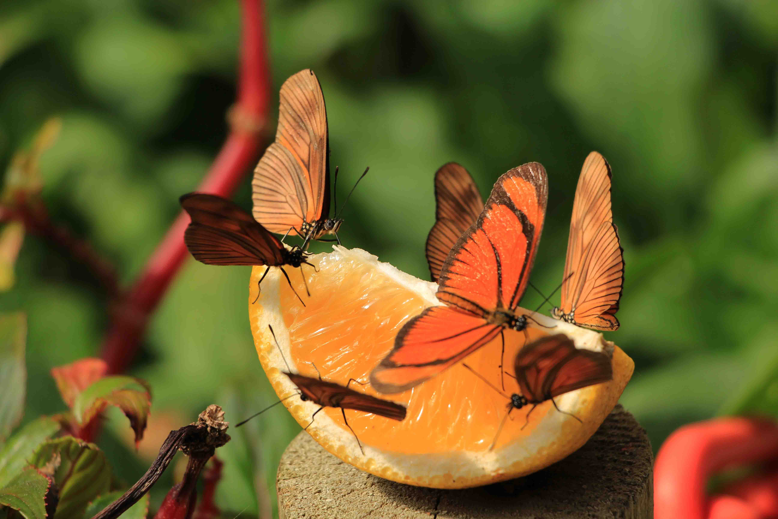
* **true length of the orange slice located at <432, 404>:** 0.081 m
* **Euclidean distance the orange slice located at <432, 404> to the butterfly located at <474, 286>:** 0.031 m
